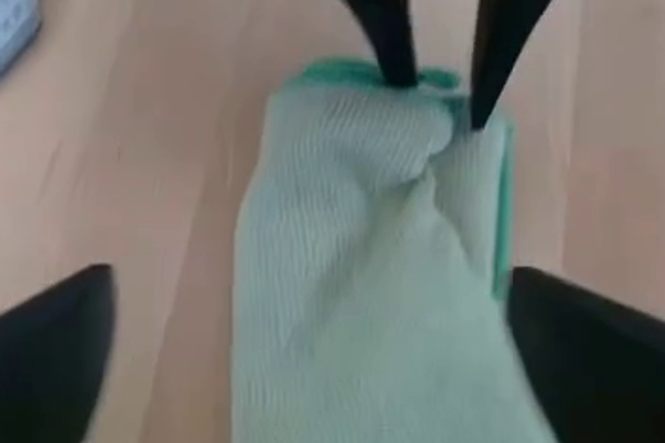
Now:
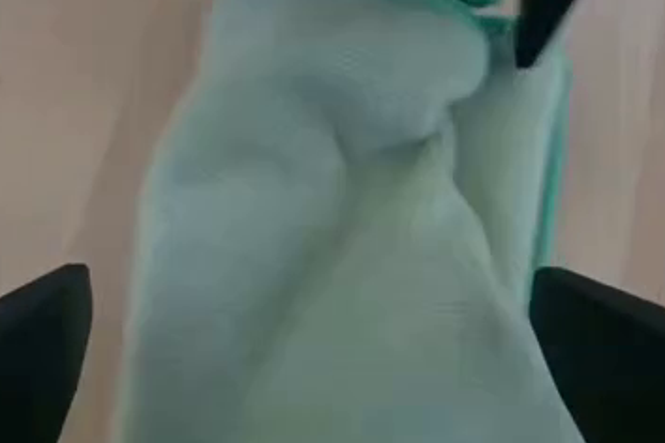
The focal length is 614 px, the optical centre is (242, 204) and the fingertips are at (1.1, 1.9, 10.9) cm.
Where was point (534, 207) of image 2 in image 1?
[493, 221]
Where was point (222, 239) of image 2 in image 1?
[294, 256]
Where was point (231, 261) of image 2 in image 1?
[301, 271]
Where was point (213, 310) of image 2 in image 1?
[289, 301]
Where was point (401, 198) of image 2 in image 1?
[403, 217]
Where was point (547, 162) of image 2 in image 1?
[499, 191]
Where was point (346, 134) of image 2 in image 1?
[364, 179]
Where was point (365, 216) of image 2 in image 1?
[381, 230]
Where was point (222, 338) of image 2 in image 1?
[299, 323]
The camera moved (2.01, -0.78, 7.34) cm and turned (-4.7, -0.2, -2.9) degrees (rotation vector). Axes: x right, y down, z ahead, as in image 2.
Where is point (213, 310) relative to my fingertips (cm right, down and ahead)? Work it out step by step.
In image 1: (289, 301)
Lens distortion: small
Corrected for the turn = (289, 301) rotated by (4.7, 0.2, 2.9) degrees = (287, 252)
Parallax in x = 287 − 213 = 74 px
Pixels from centre = 287 − 242 = 45 px
Depth = (focal length × move right − pixels from centre × move ahead) / parallax = (614 × 2.01 − 45 × 7.34) / 74 = (1234.14 − 330.3) / 74 = 903.84 / 74 = 12.2 cm
Right of the camera = (x − centre x) × depth / focal length = (213 − 242) × 12.2 / 614 = -0.6 cm
Down from the camera = (y − centre y) × depth / focal length = (310 − 204) × 12.2 / 614 = 2.1 cm
Offset = (right, down, depth) − fingertips = (-0.6, 2.1, 12.2) − (1.1, 1.9, 10.9) = (-1.7, 0.2, 1.3) cm
Between the fingers? maybe
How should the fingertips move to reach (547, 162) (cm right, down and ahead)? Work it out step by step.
In image 1: (499, 191)
Lens distortion: small
Corrected for the turn = (499, 191) rotated by (4.7, 0.2, 2.9) degrees = (504, 154)
Parallax in x = 504 − 547 = -43 px
Pixels from centre = 504 − 242 = 262 px
Depth = (focal length × move right − pixels from centre × move ahead) / parallax = (614 × 2.01 − 262 × 7.34) / (-43) = (1234.14 − 1923.08) / (-43) = -688.94 / (-43) = 16.0 cm
Right of the camera = (x − centre x) × depth / focal length = (547 − 242) × 16.0 / 614 = 7.9 cm
Down from the camera = (y − centre y) × depth / focal length = (162 − 204) × 16.0 / 614 = -1.1 cm
Offset = (right, down, depth) − fingertips = (7.9, -1.1, 16.0) − (1.1, 1.9, 10.9) = (6.8, -3.0, 5.1) cm
Between the fingers? no
